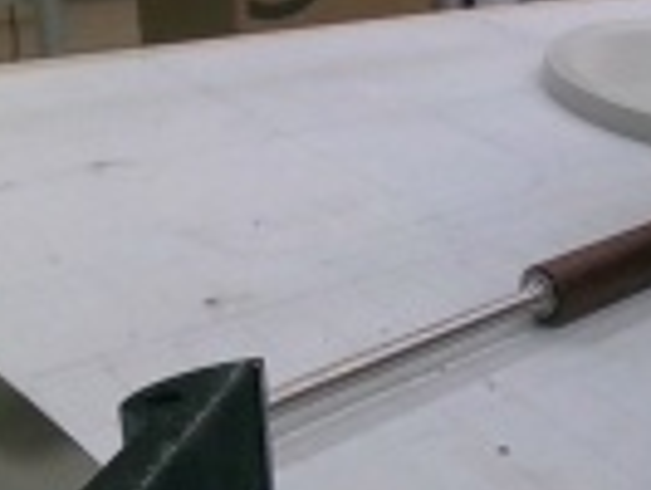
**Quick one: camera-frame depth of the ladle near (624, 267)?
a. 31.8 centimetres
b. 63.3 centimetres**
a

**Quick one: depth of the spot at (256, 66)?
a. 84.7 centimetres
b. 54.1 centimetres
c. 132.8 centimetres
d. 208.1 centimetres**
b

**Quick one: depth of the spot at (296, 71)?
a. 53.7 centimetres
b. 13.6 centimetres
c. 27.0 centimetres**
a

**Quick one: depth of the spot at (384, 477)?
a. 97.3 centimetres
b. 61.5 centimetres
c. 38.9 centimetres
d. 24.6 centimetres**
d

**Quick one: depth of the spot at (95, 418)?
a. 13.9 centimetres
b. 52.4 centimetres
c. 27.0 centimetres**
c

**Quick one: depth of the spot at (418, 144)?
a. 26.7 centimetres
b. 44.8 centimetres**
b

